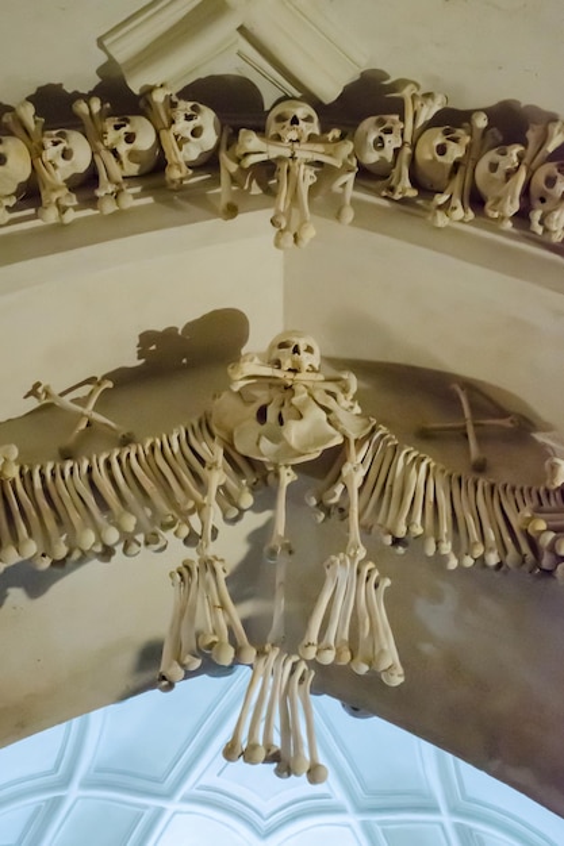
the skull with eye sockets at (292, 122) width: 0.14 metres
distance from camera to the skull at (438, 156): 4.35 metres
breadth of the skull at (438, 156): 0.12 metres
the skull at (438, 156) longest visible dimension: 0.18 metres
measured distance the skull at (438, 156) to the skull with eye sockets at (292, 122): 0.41 metres
width across the bone ornament at (291, 168): 0.38 metres
